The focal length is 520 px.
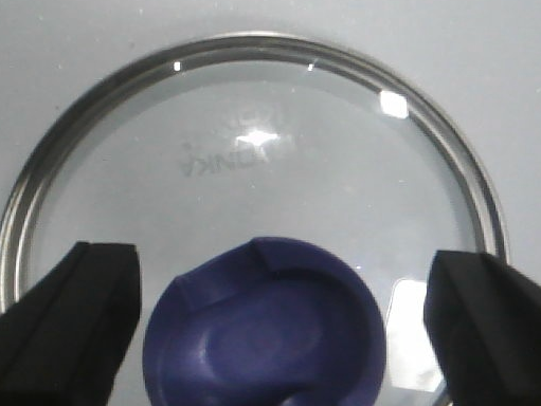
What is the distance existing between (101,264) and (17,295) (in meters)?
0.10

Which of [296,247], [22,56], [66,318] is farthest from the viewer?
[22,56]

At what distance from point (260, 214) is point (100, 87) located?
71mm

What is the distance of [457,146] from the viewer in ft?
0.60

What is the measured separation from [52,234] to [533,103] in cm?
17.7

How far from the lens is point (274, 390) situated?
138mm

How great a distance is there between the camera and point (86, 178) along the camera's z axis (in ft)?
0.60

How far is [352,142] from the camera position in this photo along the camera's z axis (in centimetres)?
18.4

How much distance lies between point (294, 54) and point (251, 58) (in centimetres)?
1.5

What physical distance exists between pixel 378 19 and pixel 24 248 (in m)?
0.15

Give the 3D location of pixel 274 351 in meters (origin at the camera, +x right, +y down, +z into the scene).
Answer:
(0.001, 0.039, 0.139)

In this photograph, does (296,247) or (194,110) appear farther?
(194,110)

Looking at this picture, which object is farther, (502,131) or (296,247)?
(502,131)

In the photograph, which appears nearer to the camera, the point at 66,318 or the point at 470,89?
the point at 66,318

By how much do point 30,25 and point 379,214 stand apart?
13.7cm

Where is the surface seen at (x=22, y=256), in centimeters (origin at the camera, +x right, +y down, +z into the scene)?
(-8.6, 1.8, 18.5)

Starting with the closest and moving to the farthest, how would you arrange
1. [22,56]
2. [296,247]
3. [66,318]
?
[66,318], [296,247], [22,56]

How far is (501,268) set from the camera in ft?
0.32

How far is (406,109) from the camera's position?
182 mm

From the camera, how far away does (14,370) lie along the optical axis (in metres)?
0.07

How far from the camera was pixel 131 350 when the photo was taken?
19.0 cm

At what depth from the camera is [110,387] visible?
9.3 cm

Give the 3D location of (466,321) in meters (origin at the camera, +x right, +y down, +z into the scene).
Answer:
(0.033, 0.020, 0.090)
